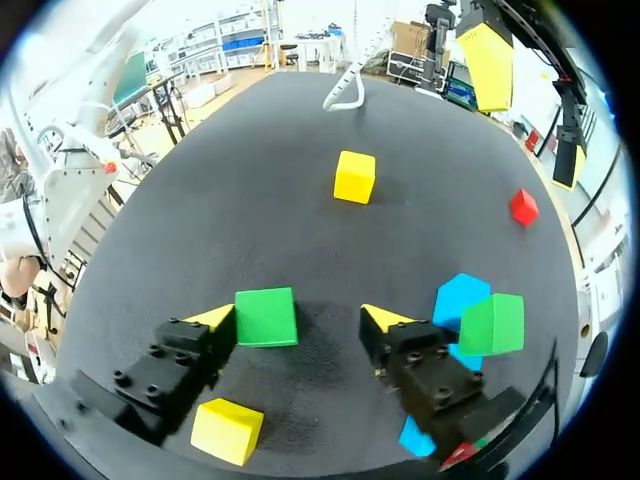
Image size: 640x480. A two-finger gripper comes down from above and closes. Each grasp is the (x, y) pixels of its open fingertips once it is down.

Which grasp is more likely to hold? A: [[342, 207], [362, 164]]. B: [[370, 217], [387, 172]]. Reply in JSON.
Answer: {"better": "A", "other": "slips"}

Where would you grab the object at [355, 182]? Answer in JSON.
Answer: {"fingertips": [[324, 177], [382, 189]]}

